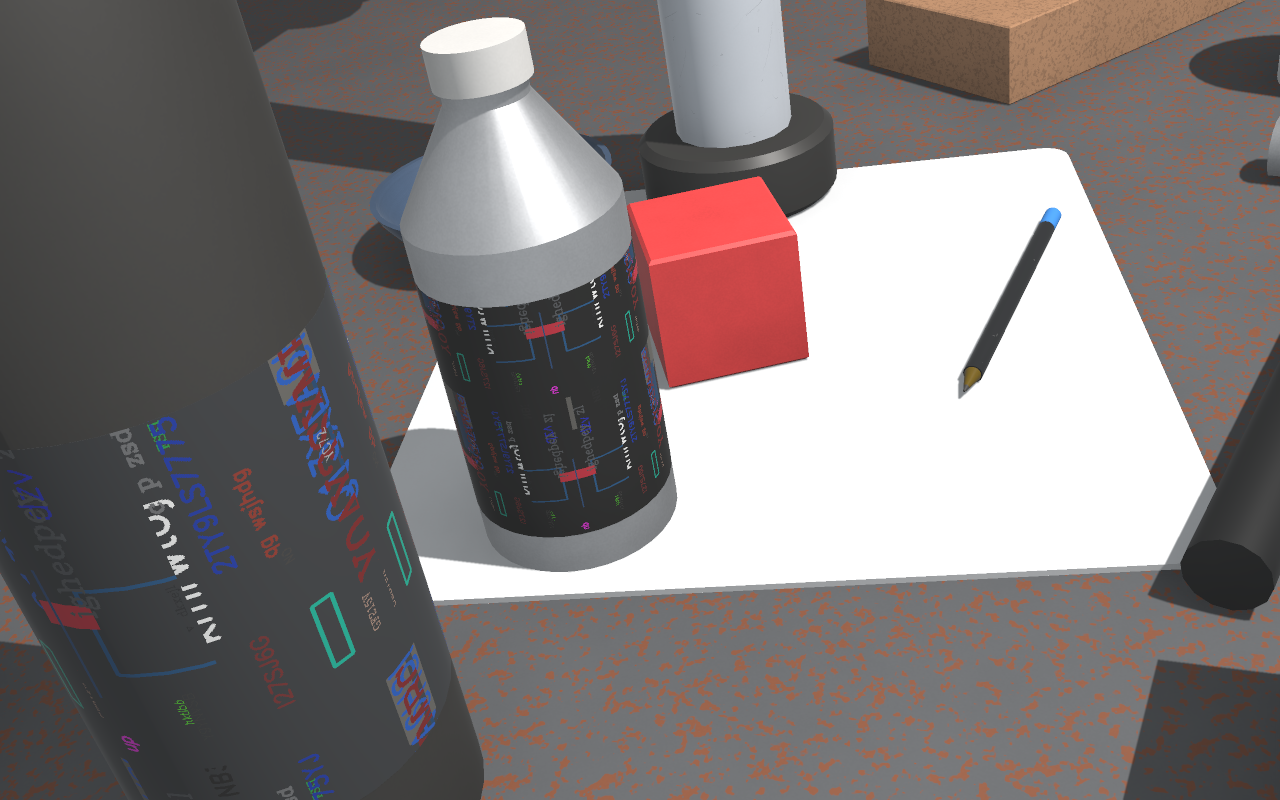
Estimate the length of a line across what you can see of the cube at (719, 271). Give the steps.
Physical size ≈ 7.7 cm
Edges: (702, 188), (741, 372)
Size in pixels = √((741 − 702)² + (372 − 188)²) = 188 px
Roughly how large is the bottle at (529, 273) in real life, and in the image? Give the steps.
Physical size ≈ 17.6 cm
Edges: (460, 23), (609, 562)
Size in pixels = √((609 − 460)² + (562 − 23)²) = 559 px
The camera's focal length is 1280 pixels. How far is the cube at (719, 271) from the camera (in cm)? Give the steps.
Distance = focal length × physical size / size in pixels = 1280 × 7.7 / 188 = 52.4 cm
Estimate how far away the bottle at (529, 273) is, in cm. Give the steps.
Distance = focal length × physical size / size in pixels = 1280 × 17.6 / 559 = 40.3 cm
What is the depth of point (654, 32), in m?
0.902
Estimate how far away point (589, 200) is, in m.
0.367
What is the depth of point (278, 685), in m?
0.280
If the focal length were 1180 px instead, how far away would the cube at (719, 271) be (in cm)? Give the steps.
Distance = focal length × physical size / size in pixels = 1180 × 7.7 / 188 = 48.3 cm
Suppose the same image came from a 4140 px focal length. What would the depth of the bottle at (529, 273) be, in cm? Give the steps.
Distance = focal length × physical size / size in pixels = 4140 × 17.6 / 559 = 130.3 cm
